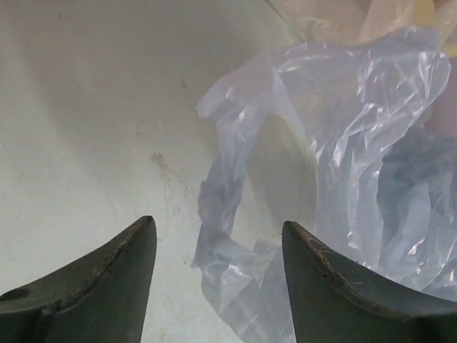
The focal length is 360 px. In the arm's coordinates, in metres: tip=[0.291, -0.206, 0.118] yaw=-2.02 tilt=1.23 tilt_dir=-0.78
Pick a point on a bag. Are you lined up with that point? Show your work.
Bag: pixel (359, 143)
Going straight down, the gripper lands at: (217, 228)
Gap right in the picture ≈ 0.032 m
Gap up in the picture ≈ 0.032 m
Picture right, in the arm's axes = (cos(yaw), sin(yaw)) = (cos(-2.02), sin(-2.02)) = (-0.434, -0.901)
Picture up, in the arm's axes = (-sin(yaw), cos(yaw)) = (0.901, -0.434)
Move = gap right × picture right + gap up × picture up = 0.032 × (-0.434, -0.901) + 0.032 × (0.901, -0.434) = (0.015, -0.043) m
New position = tip + move = (0.291, -0.206) + (0.015, -0.043) = (0.306, -0.249) m
Length of the move = √(0.015² + (-0.043)²) = 0.046 m
Lined up (within 0.02 m)? 0.046 ≥ 0.02, so no
